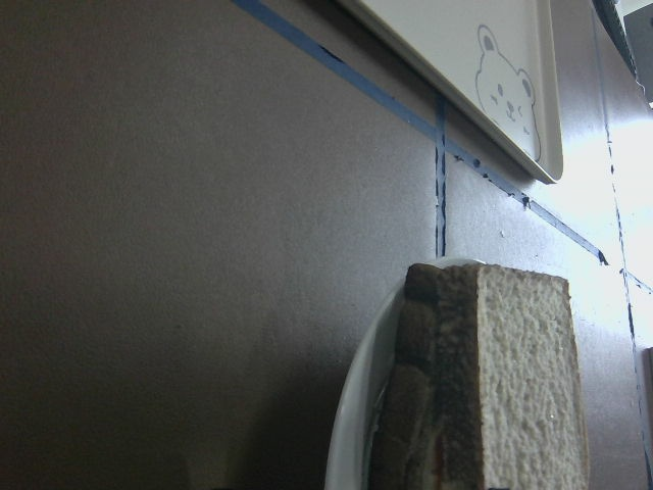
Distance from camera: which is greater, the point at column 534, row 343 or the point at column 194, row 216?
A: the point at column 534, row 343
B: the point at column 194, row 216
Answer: A
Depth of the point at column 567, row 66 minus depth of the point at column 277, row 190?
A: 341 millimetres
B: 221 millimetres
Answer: A
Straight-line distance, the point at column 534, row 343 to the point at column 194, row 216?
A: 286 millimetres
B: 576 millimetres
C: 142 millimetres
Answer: C
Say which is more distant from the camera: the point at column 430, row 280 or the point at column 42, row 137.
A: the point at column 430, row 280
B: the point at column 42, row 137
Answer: A
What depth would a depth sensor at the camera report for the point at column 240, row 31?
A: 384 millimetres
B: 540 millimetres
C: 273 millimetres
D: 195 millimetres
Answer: D
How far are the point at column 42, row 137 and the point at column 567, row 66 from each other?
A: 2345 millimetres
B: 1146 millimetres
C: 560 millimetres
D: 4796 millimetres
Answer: C
